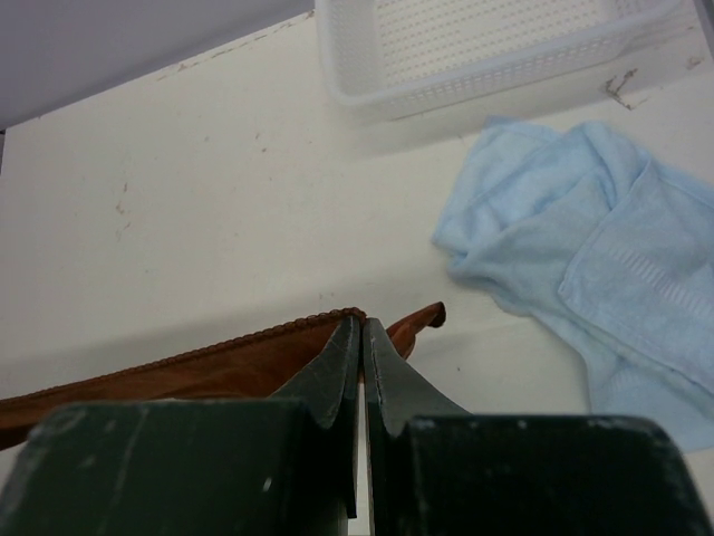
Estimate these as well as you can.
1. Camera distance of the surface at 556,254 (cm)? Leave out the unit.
41.4
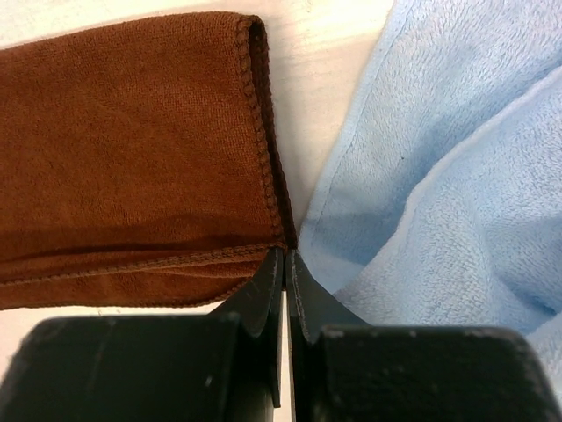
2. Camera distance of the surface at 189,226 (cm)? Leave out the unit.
17.7
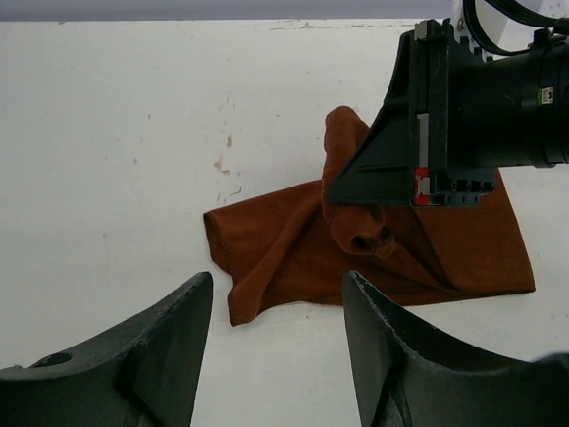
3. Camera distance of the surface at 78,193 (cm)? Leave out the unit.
41.8
